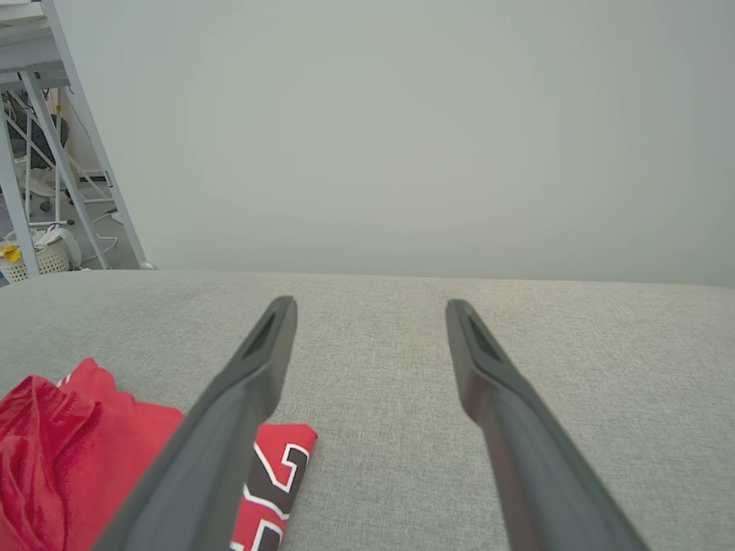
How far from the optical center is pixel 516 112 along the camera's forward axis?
19.55 inches

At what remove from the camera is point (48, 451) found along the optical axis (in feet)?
0.628

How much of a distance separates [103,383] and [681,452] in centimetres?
37.2

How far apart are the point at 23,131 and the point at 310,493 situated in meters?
2.531

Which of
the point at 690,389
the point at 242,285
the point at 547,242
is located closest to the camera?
the point at 690,389

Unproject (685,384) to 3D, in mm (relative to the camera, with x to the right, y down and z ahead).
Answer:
(226, 78, 268)

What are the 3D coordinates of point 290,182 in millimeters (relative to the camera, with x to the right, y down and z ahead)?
(-128, -154, 620)

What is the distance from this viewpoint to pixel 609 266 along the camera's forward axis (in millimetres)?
567

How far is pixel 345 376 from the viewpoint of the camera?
27.9 centimetres

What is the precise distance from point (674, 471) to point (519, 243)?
0.407 m

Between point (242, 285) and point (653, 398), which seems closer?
point (653, 398)

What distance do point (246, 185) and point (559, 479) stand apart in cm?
65.8

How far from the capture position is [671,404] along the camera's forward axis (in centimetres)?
25.1

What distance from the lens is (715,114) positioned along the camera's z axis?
0.453 m

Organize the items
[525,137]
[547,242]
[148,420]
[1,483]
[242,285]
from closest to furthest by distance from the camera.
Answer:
[1,483], [148,420], [242,285], [525,137], [547,242]

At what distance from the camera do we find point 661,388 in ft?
0.869

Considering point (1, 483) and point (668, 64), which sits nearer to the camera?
point (1, 483)

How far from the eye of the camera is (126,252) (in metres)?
1.434

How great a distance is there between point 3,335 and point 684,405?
597 mm

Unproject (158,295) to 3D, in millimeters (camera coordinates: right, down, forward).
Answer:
(-239, 22, 420)

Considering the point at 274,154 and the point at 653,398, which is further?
the point at 274,154

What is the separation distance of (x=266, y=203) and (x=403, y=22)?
0.344m

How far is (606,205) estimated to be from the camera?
1.734ft
